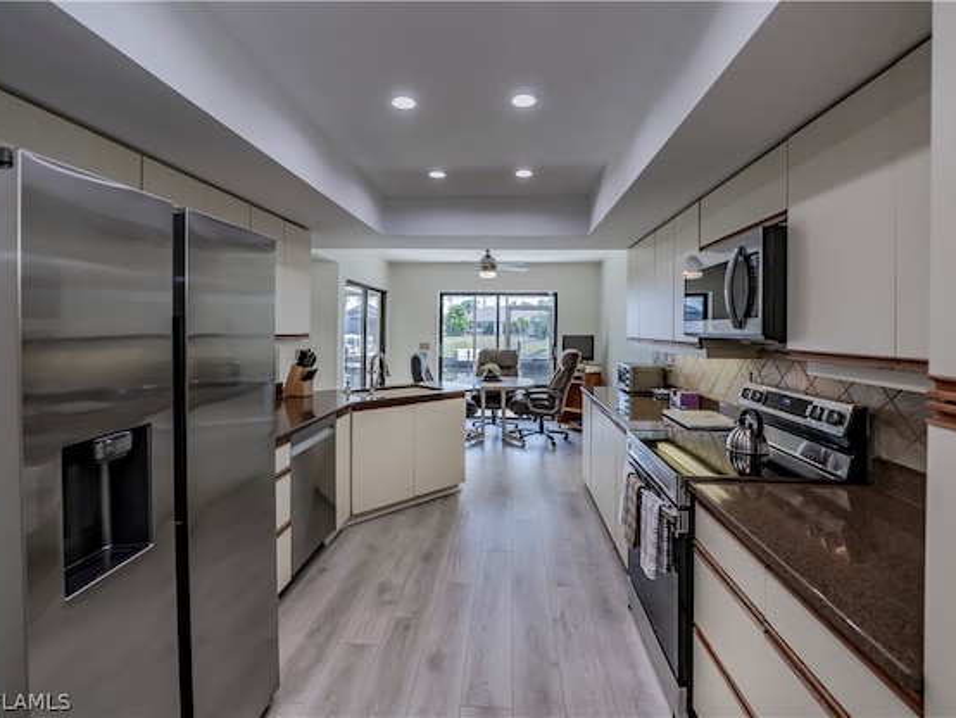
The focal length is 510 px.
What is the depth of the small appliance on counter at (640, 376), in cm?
415.2
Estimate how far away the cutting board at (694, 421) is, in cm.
276.2
